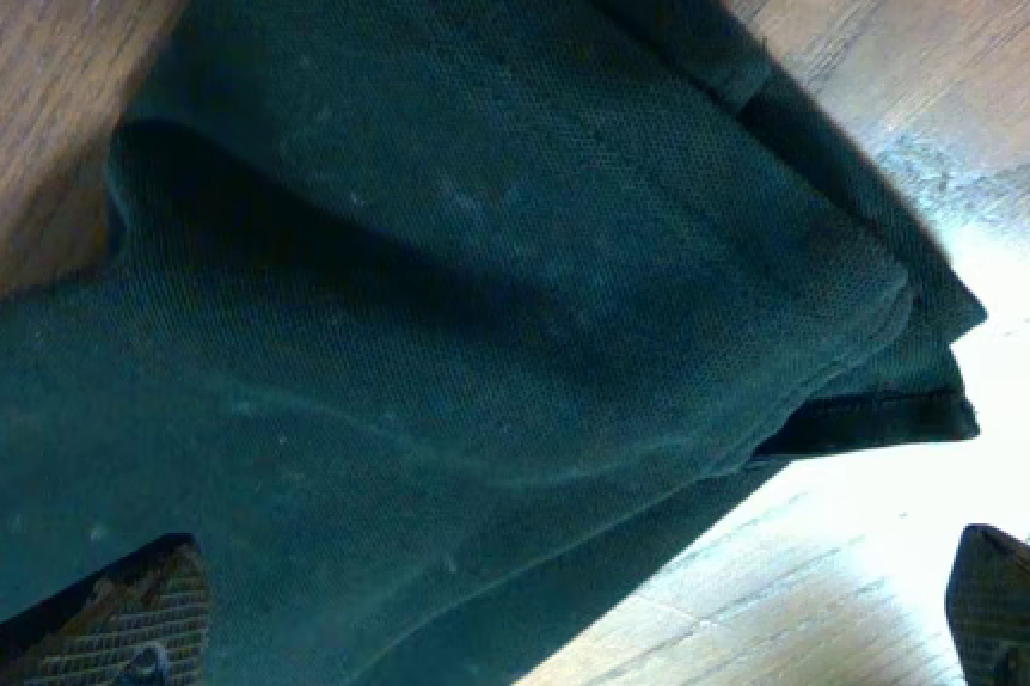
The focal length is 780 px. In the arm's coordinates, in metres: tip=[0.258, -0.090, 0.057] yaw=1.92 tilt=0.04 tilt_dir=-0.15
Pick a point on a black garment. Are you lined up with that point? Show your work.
Black garment: pixel (522, 280)
Going straight down, the gripper lands at: (577, 377)
Gap right in the image ≈ -0.010 m
Gap up in the image ≈ 0.014 m
Image right, in the arm's axes = (cos(yaw), sin(yaw)) = (cos(1.92), sin(1.92)) = (-0.342, 0.940)
Image up, in the arm's axes = (-sin(yaw), cos(yaw)) = (-0.940, -0.342)
Move = gap right × image right + gap up × image up = -0.010 × (-0.342, 0.940) + 0.014 × (-0.940, -0.342) = (-0.010, -0.014) m
Target = tip + move = (0.258, -0.090) + (-0.010, -0.014) = (0.248, -0.104) m
Length of the move = √((-0.010)² + (-0.014)²) = 0.017 m
Lined up (within 0.02 m)? 0.017 < 0.02, so yes
